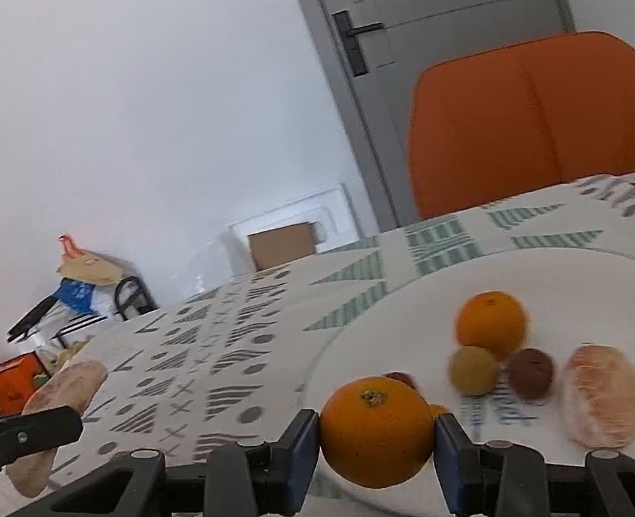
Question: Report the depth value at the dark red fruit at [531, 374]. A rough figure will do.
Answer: ~218 mm

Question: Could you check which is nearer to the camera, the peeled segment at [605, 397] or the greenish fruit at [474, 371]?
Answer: the peeled segment

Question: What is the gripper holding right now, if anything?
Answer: The gripper is holding a round orange fruit between its two black jaws.

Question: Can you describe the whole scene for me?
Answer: A table covered with a white patterned cloth holds a large white plate with several pieces of fruit, and black gripper jaws reach in from the bottom of the view. Behind the table are an orange chair, a grey door with a dark handle and a plain white wall. Assorted items, including a blue bag-like object and a brown piece that looks like cardboard, sit in the background on the left.

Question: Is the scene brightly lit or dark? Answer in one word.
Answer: Bright

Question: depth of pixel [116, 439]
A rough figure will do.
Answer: ~345 mm

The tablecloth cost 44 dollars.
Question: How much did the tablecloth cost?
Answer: The tablecloth cost 44 dollars.

